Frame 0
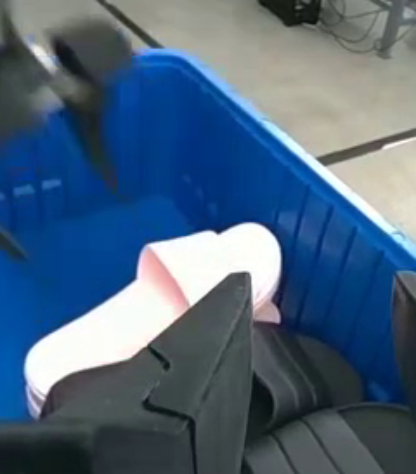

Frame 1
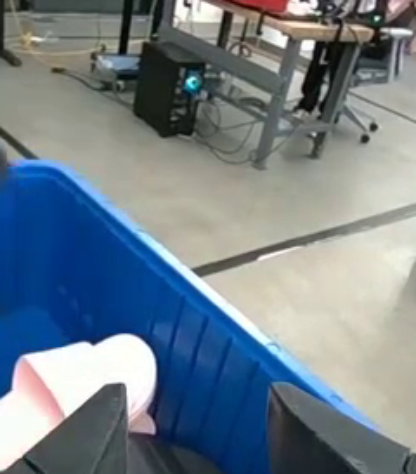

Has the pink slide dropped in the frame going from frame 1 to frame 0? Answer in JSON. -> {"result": "no"}
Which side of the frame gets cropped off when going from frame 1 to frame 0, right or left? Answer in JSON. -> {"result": "right"}
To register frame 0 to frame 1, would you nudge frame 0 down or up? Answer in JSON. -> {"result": "down"}
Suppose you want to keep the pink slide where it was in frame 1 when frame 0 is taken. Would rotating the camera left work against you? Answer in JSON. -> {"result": "yes"}
